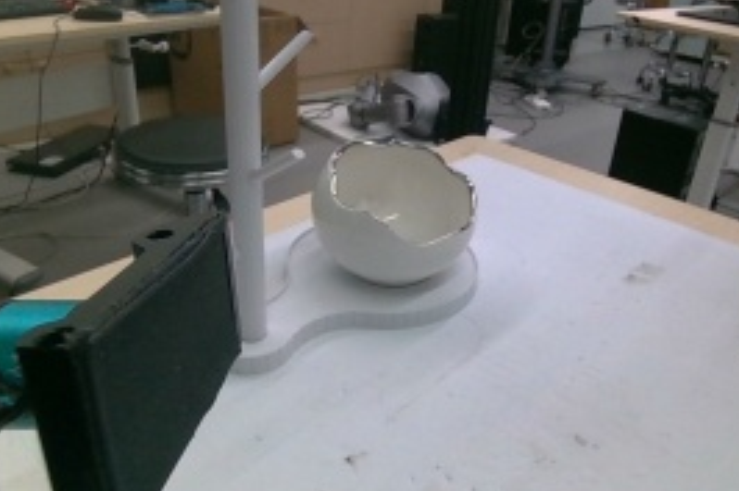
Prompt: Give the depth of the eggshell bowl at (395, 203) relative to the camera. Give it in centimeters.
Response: 53.7 centimeters

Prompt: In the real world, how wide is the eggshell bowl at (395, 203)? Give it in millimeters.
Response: 132 millimeters

